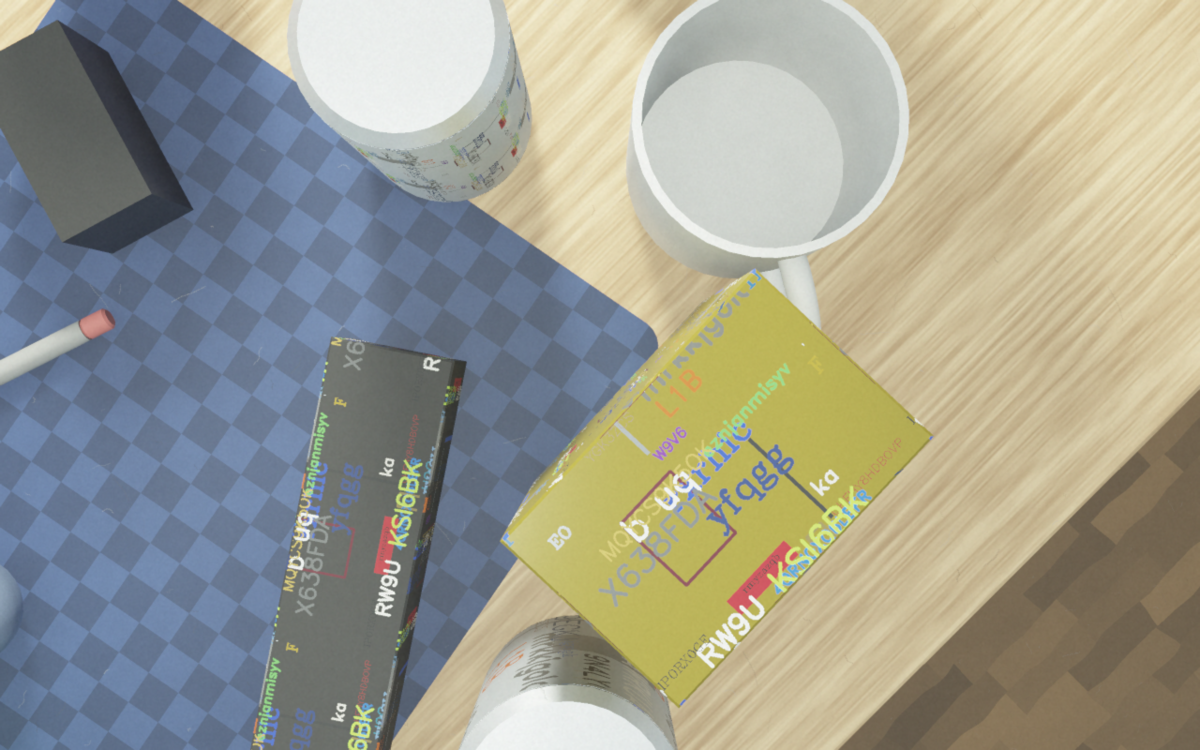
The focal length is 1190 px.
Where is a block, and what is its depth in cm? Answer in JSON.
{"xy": [84, 142], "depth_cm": 42.5}
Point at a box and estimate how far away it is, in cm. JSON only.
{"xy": [712, 484], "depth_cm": 30.6}
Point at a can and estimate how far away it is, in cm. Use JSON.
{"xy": [417, 88], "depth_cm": 34.7}
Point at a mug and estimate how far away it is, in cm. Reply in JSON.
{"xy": [764, 136], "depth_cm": 46.5}
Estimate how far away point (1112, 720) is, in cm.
123.3
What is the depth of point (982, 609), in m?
1.232
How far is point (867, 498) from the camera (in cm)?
30.6
